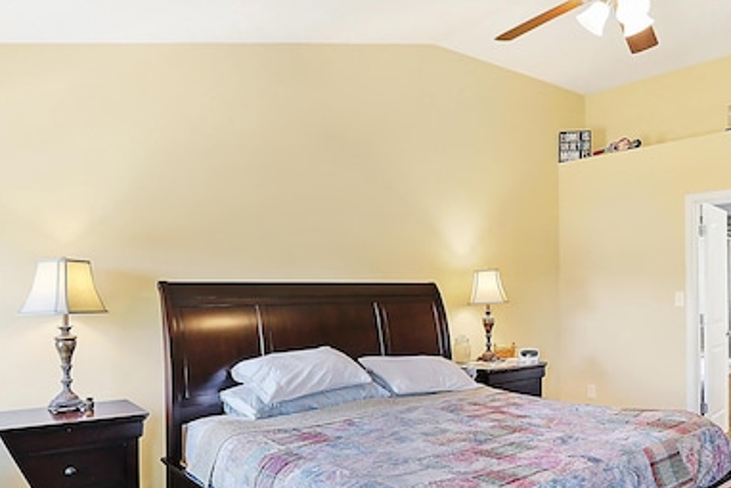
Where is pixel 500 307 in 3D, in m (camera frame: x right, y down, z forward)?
(1.21, 0.56, 5.54)

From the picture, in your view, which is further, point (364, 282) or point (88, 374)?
point (364, 282)

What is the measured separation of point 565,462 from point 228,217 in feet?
8.75

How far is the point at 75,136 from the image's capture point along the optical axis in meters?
3.78

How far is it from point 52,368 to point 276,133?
6.44ft

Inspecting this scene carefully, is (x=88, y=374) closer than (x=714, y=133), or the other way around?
(x=88, y=374)

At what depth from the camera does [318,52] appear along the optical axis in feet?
15.1

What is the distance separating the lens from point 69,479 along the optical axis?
315 centimetres

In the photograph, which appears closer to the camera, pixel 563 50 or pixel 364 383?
pixel 364 383

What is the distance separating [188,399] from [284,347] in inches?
25.8

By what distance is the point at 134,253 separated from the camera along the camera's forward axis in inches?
153

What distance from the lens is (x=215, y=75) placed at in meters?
4.21

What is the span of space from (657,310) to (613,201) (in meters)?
1.08

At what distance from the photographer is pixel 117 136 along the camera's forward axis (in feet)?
12.8

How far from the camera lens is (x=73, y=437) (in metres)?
3.15

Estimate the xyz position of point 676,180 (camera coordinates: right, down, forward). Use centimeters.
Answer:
(266, -54, 524)

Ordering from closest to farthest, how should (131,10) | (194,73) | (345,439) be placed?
(345,439) → (131,10) → (194,73)

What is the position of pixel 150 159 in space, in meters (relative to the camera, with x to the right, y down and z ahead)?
(-1.26, -0.49, 3.98)

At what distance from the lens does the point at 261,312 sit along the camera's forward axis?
4.06 meters

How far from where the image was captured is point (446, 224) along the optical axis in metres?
5.19

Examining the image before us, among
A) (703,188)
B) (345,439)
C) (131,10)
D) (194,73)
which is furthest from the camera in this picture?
(703,188)

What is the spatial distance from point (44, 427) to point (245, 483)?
1047 mm

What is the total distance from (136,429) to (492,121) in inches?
148
